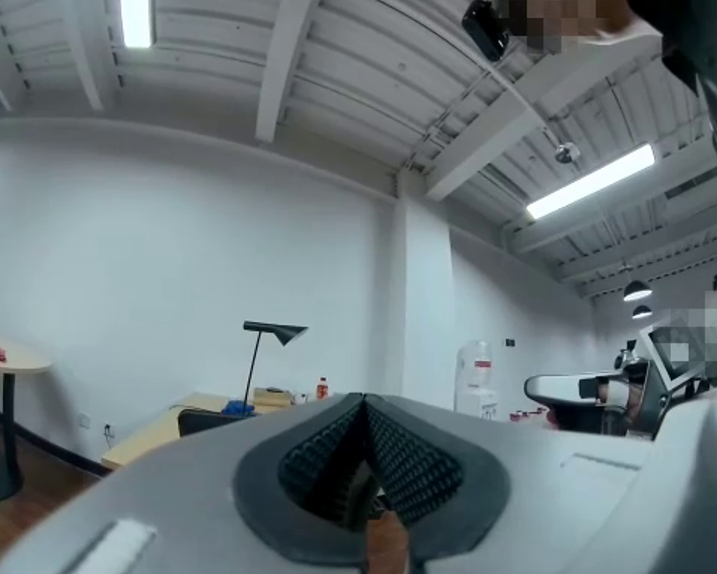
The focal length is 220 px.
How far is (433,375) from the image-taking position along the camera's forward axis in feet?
5.493

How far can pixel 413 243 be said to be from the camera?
190.4cm

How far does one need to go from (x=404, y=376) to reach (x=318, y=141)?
2.205m

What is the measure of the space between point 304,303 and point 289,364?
1.496 feet

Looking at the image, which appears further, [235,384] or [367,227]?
[367,227]

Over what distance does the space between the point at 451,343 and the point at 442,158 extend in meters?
1.761

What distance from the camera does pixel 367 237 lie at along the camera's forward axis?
2.003 metres

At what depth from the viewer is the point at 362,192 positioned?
2101 mm

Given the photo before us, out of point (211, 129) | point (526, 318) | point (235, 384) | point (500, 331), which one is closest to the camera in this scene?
point (235, 384)

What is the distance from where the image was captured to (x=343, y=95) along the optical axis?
1515mm

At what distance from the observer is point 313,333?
1629 millimetres

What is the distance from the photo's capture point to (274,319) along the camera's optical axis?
5.027ft

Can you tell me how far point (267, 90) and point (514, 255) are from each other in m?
3.551

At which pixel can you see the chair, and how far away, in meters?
(208, 423), 0.317 meters

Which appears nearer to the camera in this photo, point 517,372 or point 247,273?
point 247,273

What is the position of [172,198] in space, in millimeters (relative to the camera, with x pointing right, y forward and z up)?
(-1412, 1356, 662)

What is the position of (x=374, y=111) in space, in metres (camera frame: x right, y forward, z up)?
(0.141, 1.649, 1.523)

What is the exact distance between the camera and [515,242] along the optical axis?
2.956 meters
